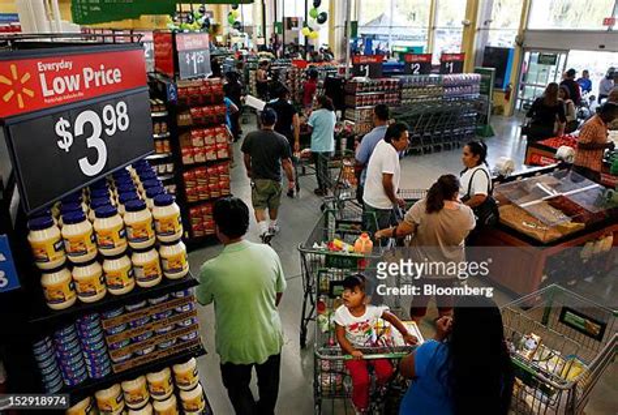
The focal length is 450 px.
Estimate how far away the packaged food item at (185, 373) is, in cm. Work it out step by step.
Edge pixels: (183, 362), (189, 389)
True span ≈ 15.0 cm
Apparent span = √((189 - 183)² + (389 - 362)²) = 28 px
Depth = focal length × true span / apparent span = 450 × 15.0 / 28 = 241.1 cm
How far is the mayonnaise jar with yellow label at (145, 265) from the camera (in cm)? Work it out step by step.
Edge pixels: (143, 250), (151, 287)
True span ≈ 17.7 cm
Apparent span = √((151 - 143)² + (287 - 250)²) = 38 px
Depth = focal length × true span / apparent span = 450 × 17.7 / 38 = 209.6 cm
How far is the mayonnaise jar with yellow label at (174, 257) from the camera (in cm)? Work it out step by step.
Edge pixels: (170, 244), (177, 279)
True span ≈ 17.7 cm
Apparent span = √((177 - 170)² + (279 - 244)²) = 36 px
Depth = focal length × true span / apparent span = 450 × 17.7 / 36 = 221.2 cm
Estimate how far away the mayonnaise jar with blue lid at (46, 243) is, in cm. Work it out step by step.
Edge pixels: (39, 217), (52, 269)
True span ≈ 22.3 cm
Apparent span = √((52 - 39)² + (269 - 217)²) = 54 px
Depth = focal length × true span / apparent span = 450 × 22.3 / 54 = 185.8 cm
